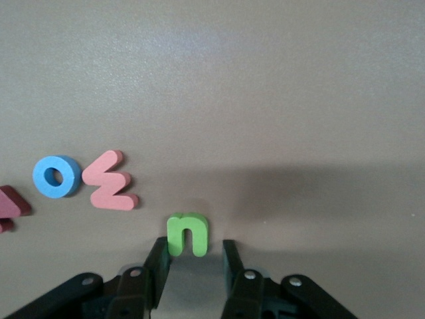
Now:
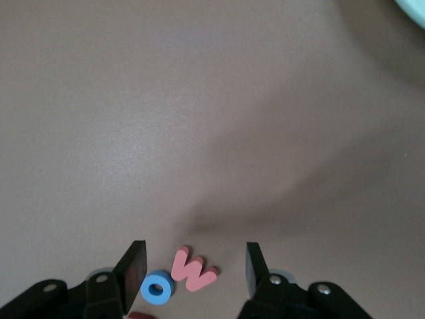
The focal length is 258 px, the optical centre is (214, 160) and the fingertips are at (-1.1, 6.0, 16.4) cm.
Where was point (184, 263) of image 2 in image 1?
[106, 169]
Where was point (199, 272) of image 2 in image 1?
[117, 190]
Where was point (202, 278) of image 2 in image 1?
[116, 199]
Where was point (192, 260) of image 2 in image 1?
[118, 172]
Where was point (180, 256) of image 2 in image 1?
[107, 158]
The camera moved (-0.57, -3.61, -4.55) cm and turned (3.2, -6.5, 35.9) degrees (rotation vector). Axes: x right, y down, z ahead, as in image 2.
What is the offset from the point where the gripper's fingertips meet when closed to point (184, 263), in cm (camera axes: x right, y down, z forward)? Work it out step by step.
Same point in image 1: (106, 169)
Lens distortion: small
Corrected for the turn = (106, 169) rotated by (-3.2, 6.5, -35.9) degrees = (165, 233)
Parallax in y = 233 - 263 = -30 px
Pixels from centre = 233 - 160 = 73 px
Depth = (focal length * move down - pixels from centre * move ahead) / parallax = (258 * (-3.61) - 73 * (-4.55)) / (-30) = (-931.38 - (-332.15)) / (-30) = -599.23 / (-30) = 20.0 cm
Right of the camera = (x - centre x) * depth / focal length = (184 - 214) * 20.0 / 258 = -2.3 cm
Down from the camera = (y - centre y) * depth / focal length = (263 - 160) * 20.0 / 258 = 8.0 cm
From the fingertips = (right, down, depth) - fingertips = (-2.3, 8.0, 20.0) - (-1.1, 6.0, 16.4) = (-1.2, 2.0, 3.6) cm
Would the fingertips close on that exact spot? no
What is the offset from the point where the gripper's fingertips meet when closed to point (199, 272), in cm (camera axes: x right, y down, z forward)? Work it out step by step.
Same point in image 1: (117, 190)
Lens distortion: small
Corrected for the turn = (117, 190) rotated by (-3.2, 6.5, -35.9) degrees = (186, 245)
Parallax in y = 245 - 272 = -27 px
Pixels from centre = 245 - 160 = 85 px
Depth = (focal length * move down - pixels from centre * move ahead) / parallax = (258 * (-3.61) - 85 * (-4.55)) / (-27) = (-931.38 - (-386.75)) / (-27) = -544.63 / (-27) = 20.2 cm
Right of the camera = (x - centre x) * depth / focal length = (199 - 214) * 20.2 / 258 = -1.2 cm
Down from the camera = (y - centre y) * depth / focal length = (272 - 160) * 20.2 / 258 = 8.8 cm
From the fingertips = (right, down, depth) - fingertips = (-1.2, 8.8, 20.2) - (-1.1, 6.0, 16.4) = (-0.1, 2.8, 3.8) cm
Would the fingertips close on that exact spot? no
